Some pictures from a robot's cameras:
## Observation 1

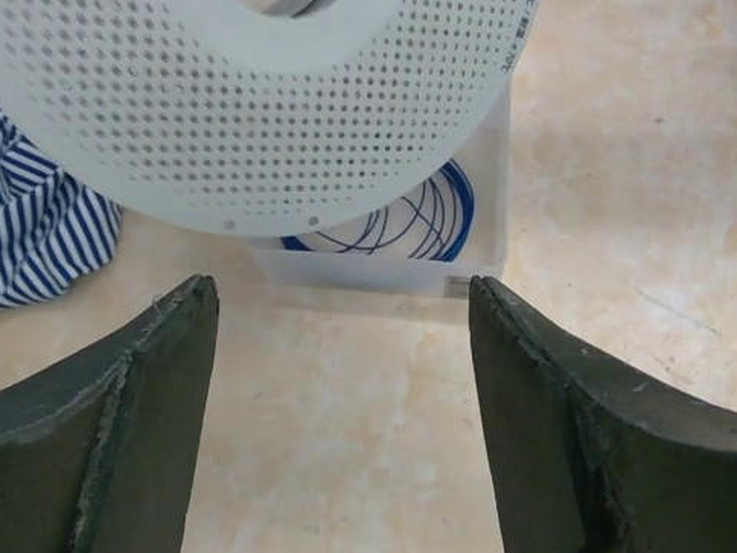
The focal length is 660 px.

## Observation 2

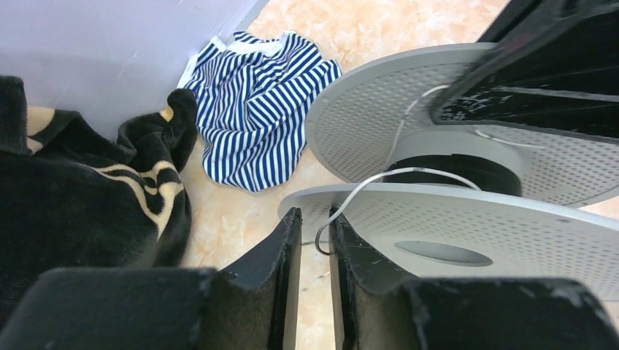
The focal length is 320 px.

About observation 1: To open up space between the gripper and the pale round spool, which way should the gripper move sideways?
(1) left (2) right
(2)
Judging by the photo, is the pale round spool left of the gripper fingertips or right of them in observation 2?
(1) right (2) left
(1)
